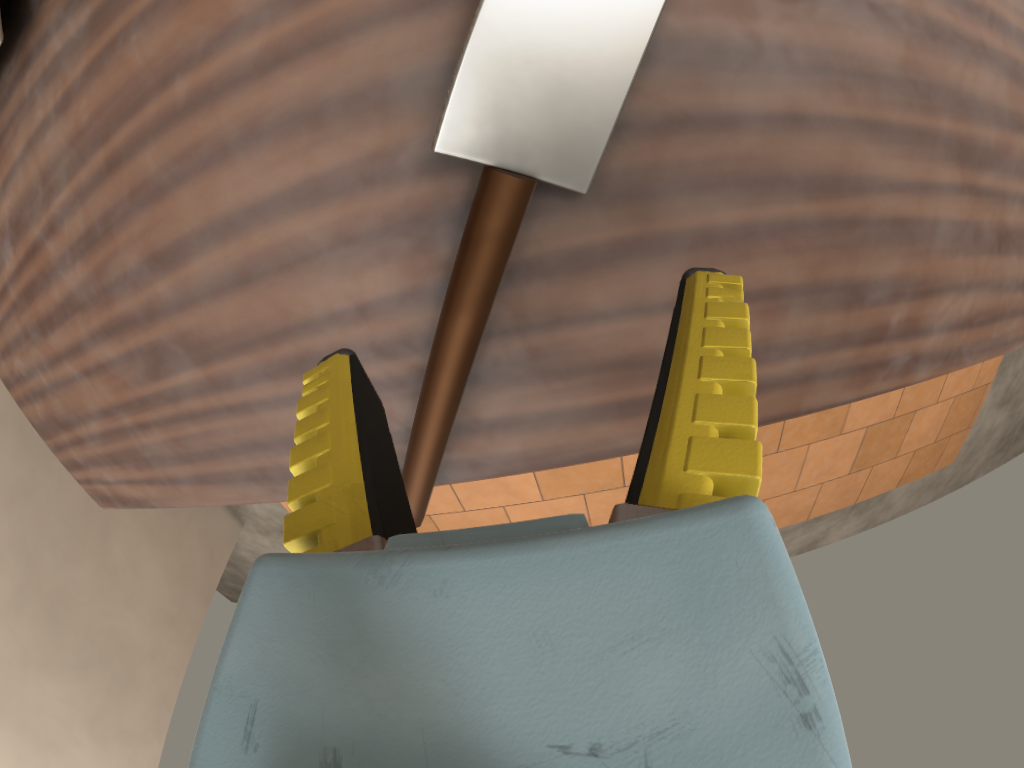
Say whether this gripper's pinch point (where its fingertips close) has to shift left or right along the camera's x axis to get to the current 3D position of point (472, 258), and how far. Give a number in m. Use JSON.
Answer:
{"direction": "left", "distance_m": 0.019}

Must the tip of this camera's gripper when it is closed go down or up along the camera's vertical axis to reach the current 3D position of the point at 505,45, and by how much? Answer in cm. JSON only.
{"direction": "up", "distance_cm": 11.4}

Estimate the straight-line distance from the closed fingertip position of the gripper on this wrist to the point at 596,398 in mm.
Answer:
125

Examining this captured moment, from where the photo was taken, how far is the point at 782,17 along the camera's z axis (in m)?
0.118

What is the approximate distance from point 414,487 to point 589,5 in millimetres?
278

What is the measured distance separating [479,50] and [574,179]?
0.068 meters

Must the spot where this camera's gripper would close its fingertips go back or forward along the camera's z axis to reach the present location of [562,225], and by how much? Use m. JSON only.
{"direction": "forward", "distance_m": 0.052}

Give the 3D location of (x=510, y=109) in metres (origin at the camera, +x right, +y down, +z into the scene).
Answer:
(-0.001, -0.107, 0.145)

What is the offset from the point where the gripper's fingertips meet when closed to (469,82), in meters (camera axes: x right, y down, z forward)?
(-0.018, -0.101, -0.005)

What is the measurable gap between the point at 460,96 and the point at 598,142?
2.36 inches

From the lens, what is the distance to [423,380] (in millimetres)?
229

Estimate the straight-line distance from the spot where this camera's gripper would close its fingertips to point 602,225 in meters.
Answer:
0.089

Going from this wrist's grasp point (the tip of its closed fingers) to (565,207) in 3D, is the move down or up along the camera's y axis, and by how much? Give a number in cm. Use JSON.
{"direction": "up", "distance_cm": 6.8}

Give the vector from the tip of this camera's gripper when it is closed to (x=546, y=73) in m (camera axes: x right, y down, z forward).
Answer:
(0.011, -0.107, -0.003)

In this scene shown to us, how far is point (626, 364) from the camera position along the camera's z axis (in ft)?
0.780

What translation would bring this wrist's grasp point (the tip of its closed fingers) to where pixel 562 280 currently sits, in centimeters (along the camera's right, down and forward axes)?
(2.3, -3.8, 6.9)

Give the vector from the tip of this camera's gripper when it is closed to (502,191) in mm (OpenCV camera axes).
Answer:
(-6, -64, 21)

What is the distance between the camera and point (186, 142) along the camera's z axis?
0.512 ft

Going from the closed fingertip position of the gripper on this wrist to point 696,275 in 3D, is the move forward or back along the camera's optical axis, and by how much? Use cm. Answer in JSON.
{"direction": "back", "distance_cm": 2.4}

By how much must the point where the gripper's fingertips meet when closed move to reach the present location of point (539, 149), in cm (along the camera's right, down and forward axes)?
(0.9, -8.2, 1.8)
